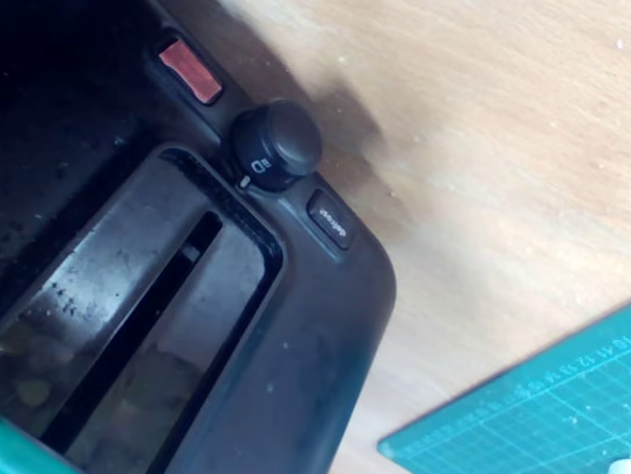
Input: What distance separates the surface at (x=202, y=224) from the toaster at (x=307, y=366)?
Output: 7.4 cm
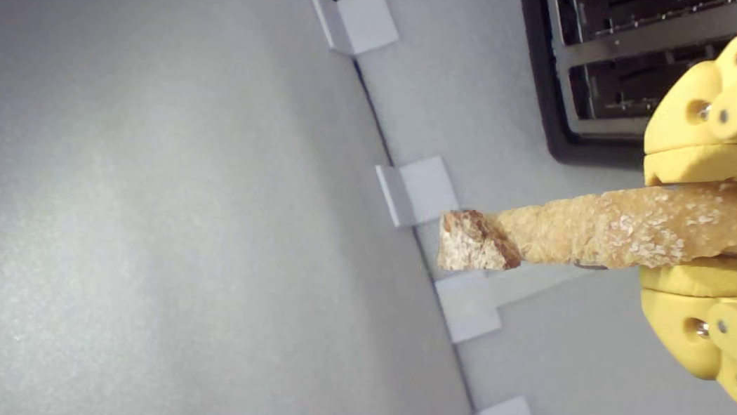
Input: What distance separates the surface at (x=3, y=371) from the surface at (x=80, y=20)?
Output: 26.3 cm
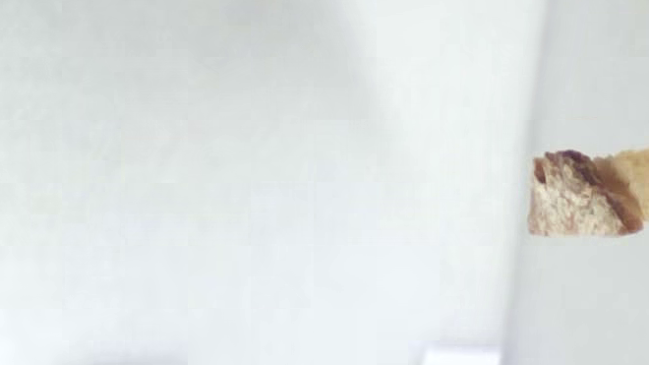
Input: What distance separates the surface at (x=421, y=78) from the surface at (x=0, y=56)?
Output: 26.3 cm
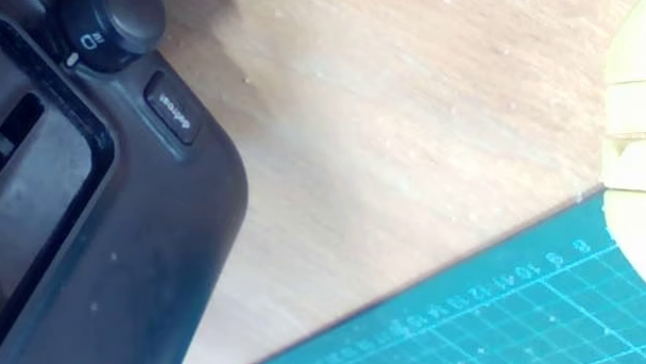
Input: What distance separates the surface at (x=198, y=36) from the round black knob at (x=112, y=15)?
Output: 8.4 cm
